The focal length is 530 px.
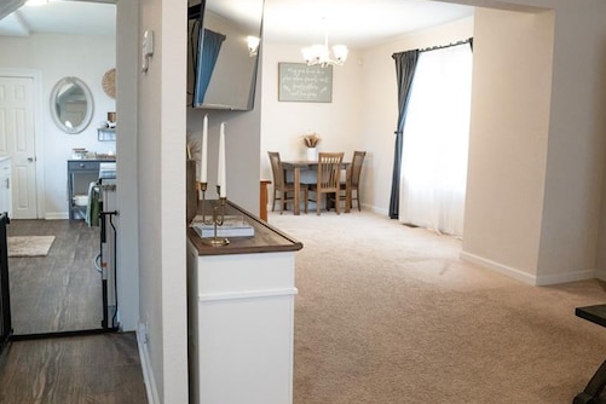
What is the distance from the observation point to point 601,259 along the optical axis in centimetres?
447

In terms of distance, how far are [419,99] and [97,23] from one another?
159 inches

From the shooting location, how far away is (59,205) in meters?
7.07

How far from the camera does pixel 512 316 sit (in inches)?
140

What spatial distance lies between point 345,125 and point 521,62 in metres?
4.18

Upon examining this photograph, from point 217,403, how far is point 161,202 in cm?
80

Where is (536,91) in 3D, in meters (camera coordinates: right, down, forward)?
(1.83, -0.87, 4.19)

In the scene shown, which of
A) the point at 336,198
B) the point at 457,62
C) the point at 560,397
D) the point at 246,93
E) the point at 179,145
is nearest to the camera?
the point at 179,145

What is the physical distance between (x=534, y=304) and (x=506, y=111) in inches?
63.8

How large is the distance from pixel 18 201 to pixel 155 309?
5.72 meters

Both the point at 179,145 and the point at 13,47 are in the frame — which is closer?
the point at 179,145

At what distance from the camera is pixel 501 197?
4565 mm

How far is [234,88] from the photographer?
9.77ft

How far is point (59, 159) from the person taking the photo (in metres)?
7.04

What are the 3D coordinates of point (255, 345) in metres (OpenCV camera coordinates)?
(-0.18, 0.54, 2.03)

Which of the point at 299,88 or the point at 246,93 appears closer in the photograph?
the point at 246,93

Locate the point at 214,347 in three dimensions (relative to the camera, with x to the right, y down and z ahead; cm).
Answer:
(-33, 54, 198)

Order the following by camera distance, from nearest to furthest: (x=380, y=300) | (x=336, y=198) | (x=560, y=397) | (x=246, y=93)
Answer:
1. (x=560, y=397)
2. (x=246, y=93)
3. (x=380, y=300)
4. (x=336, y=198)

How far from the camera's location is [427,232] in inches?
255

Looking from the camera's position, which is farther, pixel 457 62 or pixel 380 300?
pixel 457 62

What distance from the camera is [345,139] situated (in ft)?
27.5

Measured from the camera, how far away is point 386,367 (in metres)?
2.76

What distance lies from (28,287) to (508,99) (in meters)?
4.08
